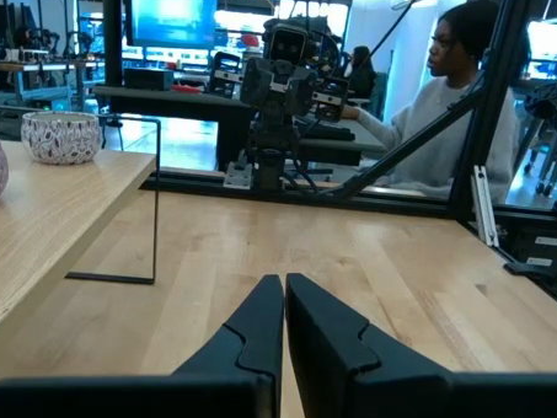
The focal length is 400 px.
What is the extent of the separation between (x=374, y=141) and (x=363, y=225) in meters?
0.50

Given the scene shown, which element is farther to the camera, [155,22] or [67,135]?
[155,22]

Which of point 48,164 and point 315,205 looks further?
point 315,205

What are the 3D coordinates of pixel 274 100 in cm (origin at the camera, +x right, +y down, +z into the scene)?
(-0.7, -15.4, 56.9)

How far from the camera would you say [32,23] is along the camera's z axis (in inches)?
170.50

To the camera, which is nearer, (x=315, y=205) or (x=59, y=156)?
(x=59, y=156)

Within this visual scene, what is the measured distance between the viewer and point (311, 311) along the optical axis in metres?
0.08

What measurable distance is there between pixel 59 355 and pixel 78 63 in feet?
17.66

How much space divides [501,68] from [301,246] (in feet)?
1.53

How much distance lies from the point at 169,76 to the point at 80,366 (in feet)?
3.02

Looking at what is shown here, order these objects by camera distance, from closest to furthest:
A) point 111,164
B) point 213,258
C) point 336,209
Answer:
point 111,164
point 213,258
point 336,209

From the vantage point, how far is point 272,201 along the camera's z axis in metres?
0.75

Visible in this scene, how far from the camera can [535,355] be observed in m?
0.41

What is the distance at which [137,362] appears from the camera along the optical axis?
0.32 metres

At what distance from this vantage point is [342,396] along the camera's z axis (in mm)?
63

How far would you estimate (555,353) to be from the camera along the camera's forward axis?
0.42m

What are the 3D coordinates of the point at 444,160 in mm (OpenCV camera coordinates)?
(337, -99, 846)

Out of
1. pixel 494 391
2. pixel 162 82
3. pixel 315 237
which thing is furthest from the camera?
pixel 162 82

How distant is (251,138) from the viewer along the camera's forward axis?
731 millimetres

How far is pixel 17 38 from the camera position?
13.891 feet

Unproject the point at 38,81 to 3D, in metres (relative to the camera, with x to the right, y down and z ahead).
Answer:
(-2.937, -1.563, 4.636)

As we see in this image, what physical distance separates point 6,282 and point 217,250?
38.4 cm

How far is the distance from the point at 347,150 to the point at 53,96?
4.78 metres
